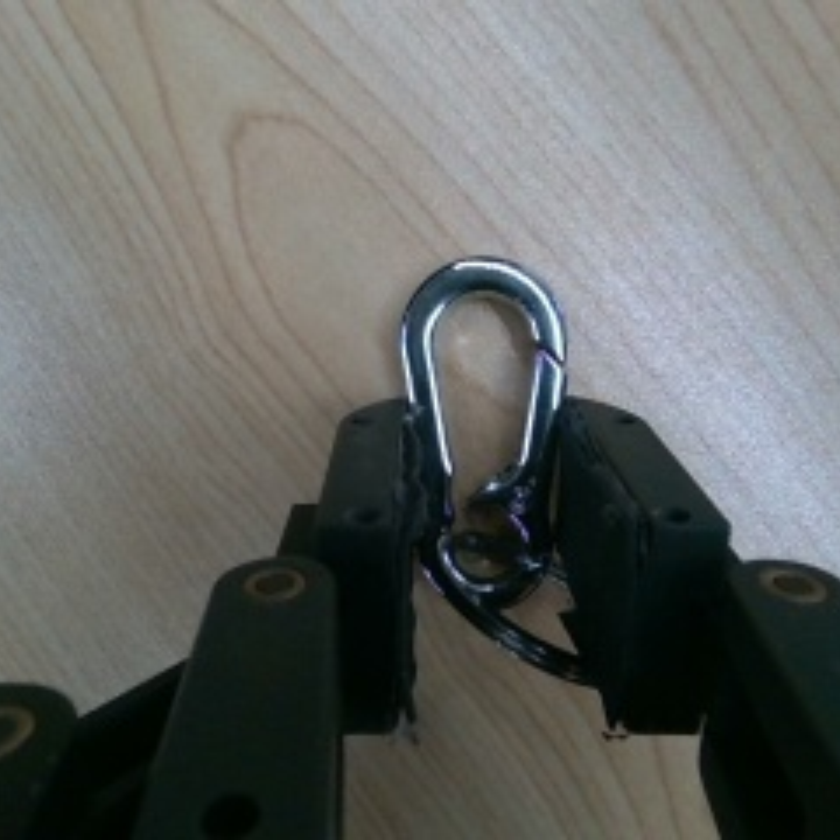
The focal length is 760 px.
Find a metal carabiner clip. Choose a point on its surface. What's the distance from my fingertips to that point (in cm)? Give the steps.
Where the fingertips would meet: pixel (482, 463), depth: about 11.2 cm
Metal carabiner clip: pixel (519, 491), depth: about 9.3 cm
Forward = object depth - fingertip depth = 9.3 - 11.2 = -1.9 cm
Right of the fingertips: about 0.3 cm
Down from the fingertips: about 0.2 cm
Straight-line distance = sqrt(forward^2 + right^2 + down^2) = sqrt((-1.9)^2 + 0.3^2 + 0.2^2) = 1.9 cm
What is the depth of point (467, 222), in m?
0.110
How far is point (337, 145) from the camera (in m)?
0.109
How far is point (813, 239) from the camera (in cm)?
11.2
